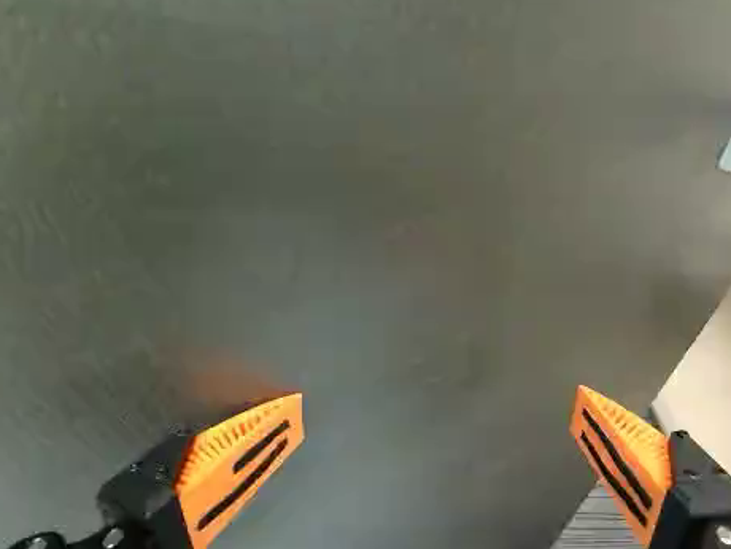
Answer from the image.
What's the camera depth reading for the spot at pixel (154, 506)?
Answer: roughly 11.3 cm
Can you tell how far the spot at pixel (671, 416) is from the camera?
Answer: roughly 99.8 cm
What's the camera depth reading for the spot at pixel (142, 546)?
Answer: roughly 10.3 cm
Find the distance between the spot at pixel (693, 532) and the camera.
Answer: roughly 8.5 cm
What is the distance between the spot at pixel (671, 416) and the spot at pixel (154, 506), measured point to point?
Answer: roughly 139.0 cm
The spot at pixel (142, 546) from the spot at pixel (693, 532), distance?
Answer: roughly 15.2 cm
